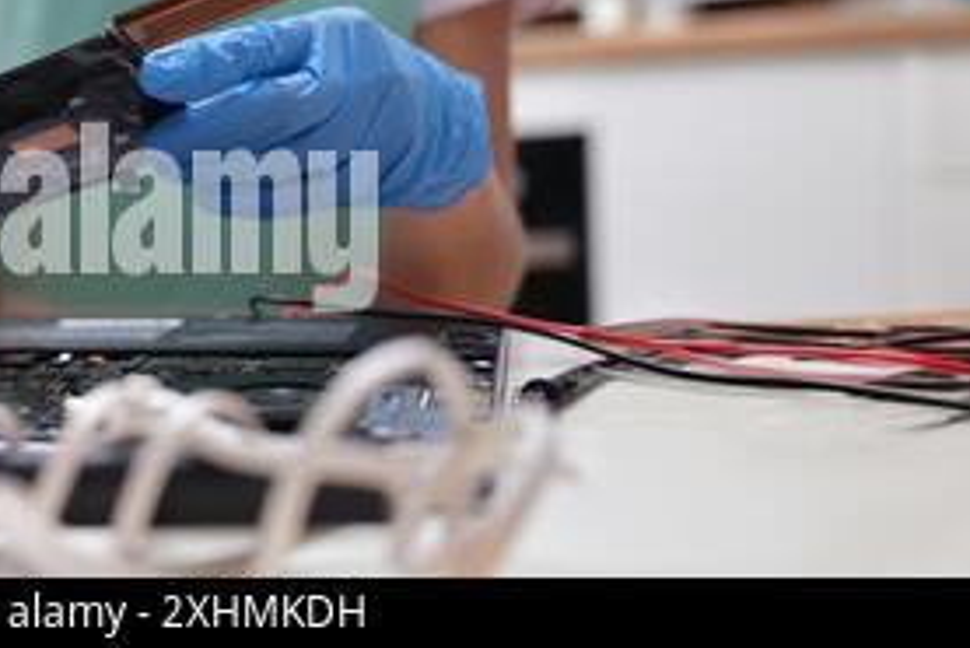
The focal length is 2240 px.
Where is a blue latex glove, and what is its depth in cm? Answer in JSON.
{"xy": [327, 103], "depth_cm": 88.5}
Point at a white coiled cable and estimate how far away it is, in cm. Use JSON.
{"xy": [229, 436], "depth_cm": 60.1}
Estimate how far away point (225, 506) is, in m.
0.660
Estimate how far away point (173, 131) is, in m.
0.890
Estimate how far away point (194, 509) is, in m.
0.664
